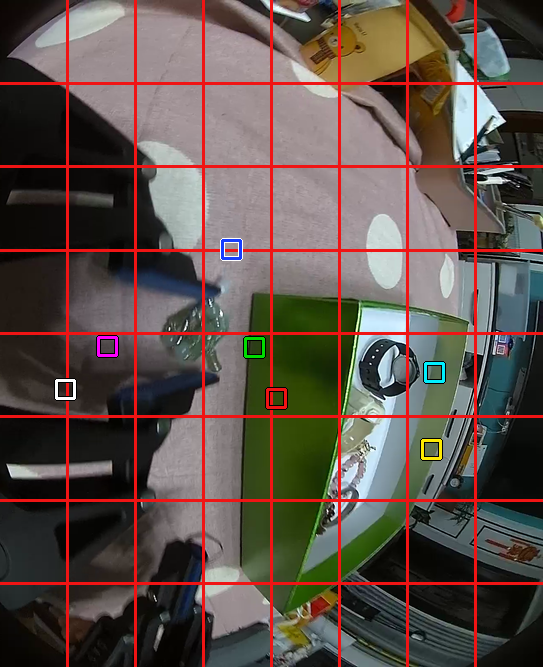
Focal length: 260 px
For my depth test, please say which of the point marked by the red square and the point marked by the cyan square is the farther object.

point marked by the cyan square

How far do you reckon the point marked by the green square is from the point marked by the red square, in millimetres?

32

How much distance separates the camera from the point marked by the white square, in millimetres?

91

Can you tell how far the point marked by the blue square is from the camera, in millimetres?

133

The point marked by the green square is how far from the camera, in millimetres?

143

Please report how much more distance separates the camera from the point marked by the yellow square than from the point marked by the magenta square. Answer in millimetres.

128

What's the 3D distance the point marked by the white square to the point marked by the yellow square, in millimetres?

327

